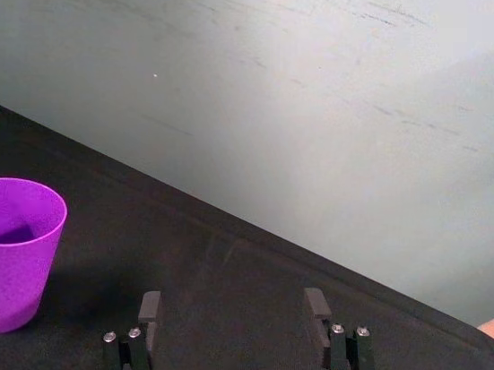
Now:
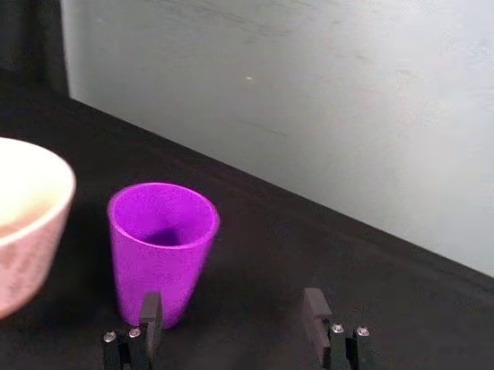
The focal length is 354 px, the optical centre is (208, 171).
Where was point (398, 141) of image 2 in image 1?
[289, 145]
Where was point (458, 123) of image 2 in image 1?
[339, 131]
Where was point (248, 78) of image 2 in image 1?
[154, 75]
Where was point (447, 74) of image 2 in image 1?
[330, 87]
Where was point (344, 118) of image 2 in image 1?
[243, 121]
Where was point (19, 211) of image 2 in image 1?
out of view
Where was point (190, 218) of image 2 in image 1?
[40, 213]
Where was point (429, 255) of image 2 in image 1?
[296, 251]
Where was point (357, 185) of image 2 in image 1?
[254, 186]
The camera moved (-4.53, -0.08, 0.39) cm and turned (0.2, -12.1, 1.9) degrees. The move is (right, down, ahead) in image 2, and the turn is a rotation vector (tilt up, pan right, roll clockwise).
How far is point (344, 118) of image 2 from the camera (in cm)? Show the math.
Same point in image 1: (243, 121)
Lens distortion: small
Corrected for the turn = (243, 121) rotated by (-0.2, 12.1, -1.9) degrees = (319, 118)
Shift in x = 319 − 344 = -25 px
Pixels from centre = 319 − 208 = 111 px
Depth = (focal length × move right − pixels from centre × move ahead) / shift = (354 × (-4.53) − 111 × 0.39) / (-25) = (-1603.62 − 43.29) / (-25) = -1646.91 / (-25) = 65.9 cm
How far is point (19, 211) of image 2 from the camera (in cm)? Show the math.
Same point in image 1: out of view, so can't triangulate
Depth by eye ≈ 27.5 cm
